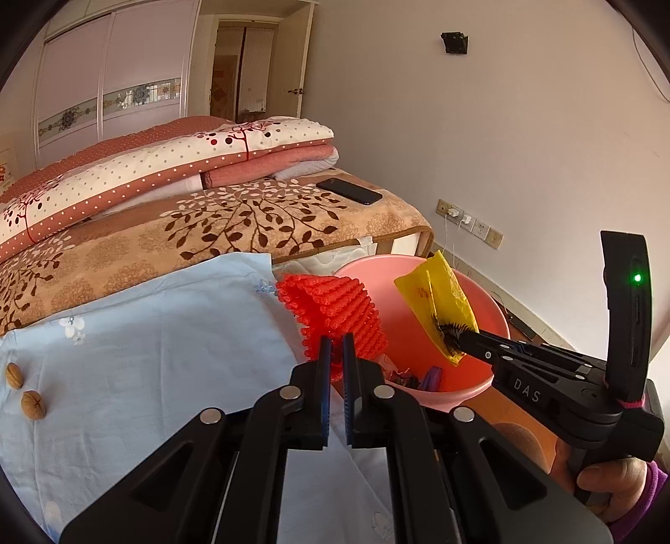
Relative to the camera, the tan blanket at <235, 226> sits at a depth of 16.4 in.
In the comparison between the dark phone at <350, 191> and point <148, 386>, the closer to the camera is point <148, 386>.
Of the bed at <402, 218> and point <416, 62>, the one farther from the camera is point <416, 62>.
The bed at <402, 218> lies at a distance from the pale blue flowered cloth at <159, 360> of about 20.4 in.
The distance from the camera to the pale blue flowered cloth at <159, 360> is 8.3 in.
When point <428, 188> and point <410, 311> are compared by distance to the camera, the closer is point <410, 311>.
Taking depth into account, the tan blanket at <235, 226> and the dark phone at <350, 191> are 11.1 in apart.
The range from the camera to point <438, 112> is 44.6 in.
